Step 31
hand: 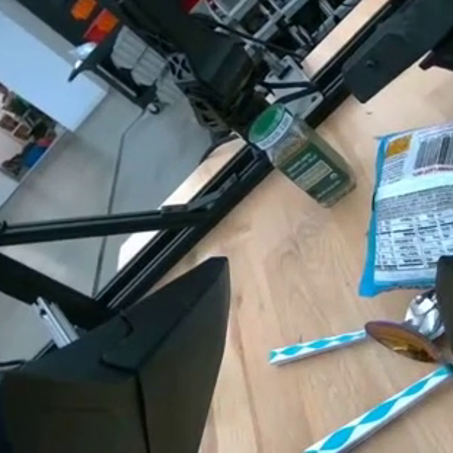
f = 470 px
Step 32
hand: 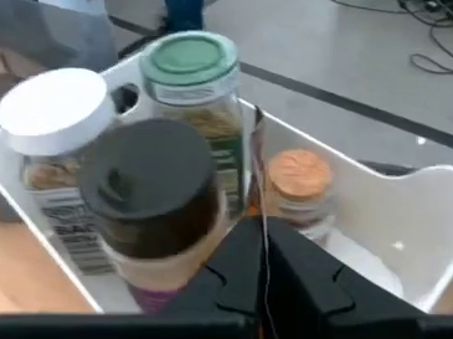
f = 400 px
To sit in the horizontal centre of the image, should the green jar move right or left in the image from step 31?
Left
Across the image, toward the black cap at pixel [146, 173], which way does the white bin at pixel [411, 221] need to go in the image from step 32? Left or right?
Left
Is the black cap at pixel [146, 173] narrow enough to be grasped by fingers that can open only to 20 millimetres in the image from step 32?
No
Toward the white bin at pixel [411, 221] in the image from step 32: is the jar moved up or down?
Down
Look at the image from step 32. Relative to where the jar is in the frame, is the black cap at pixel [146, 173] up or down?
Down
